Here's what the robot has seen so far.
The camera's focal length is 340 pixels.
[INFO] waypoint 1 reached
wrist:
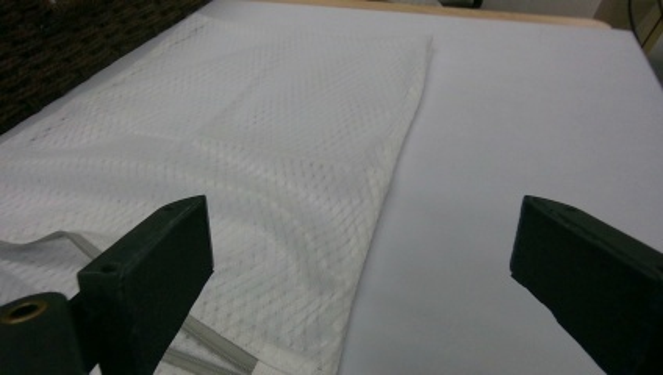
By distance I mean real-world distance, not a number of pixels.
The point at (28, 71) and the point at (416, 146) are 315 mm apart.
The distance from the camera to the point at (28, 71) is 275 mm.
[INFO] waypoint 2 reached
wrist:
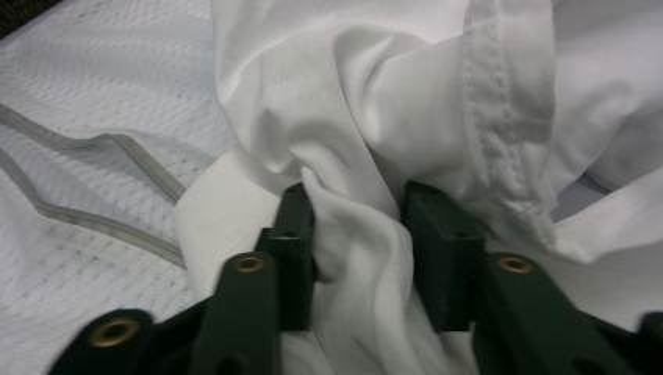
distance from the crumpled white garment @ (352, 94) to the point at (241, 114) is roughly 36 mm
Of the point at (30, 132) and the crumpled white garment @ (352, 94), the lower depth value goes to the crumpled white garment @ (352, 94).
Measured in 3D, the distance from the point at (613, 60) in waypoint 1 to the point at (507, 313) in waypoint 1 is 278 mm.
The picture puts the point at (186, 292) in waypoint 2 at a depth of 97 mm.
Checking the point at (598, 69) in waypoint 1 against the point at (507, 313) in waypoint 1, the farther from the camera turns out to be the point at (598, 69) in waypoint 1.
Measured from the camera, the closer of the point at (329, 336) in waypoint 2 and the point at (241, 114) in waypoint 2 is the point at (329, 336) in waypoint 2.
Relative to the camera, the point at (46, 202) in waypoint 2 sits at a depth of 142 mm.
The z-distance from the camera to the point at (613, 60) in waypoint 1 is 297 mm.
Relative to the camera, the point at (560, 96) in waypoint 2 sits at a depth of 100 mm.
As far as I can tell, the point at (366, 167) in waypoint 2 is 87 mm from the camera.
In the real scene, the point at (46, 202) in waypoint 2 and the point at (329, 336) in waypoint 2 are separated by 138 mm, point to point.
